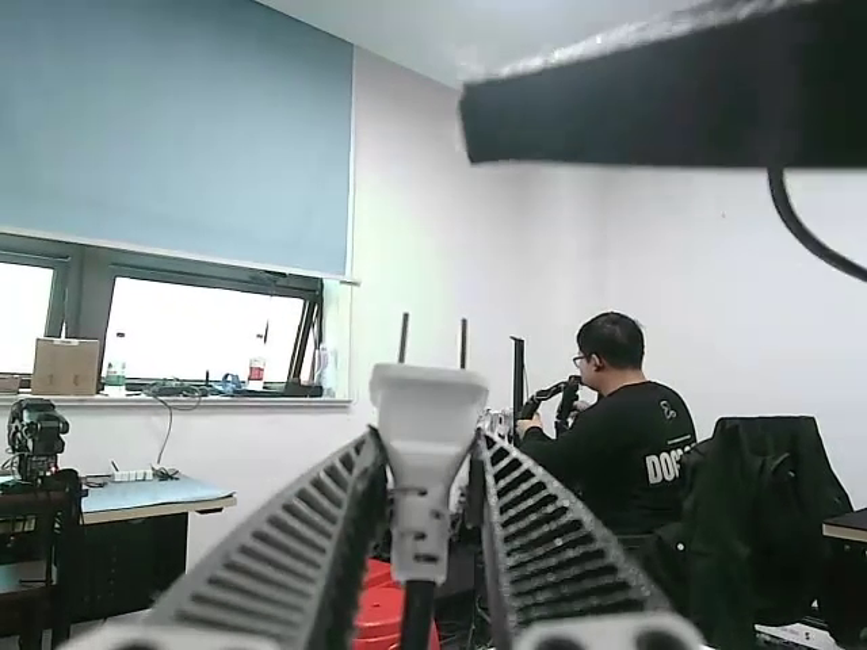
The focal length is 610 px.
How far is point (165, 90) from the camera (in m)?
1.901
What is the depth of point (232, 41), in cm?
203.2
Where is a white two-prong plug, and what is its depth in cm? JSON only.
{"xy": [427, 405], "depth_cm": 12.0}
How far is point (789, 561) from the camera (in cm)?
135.3
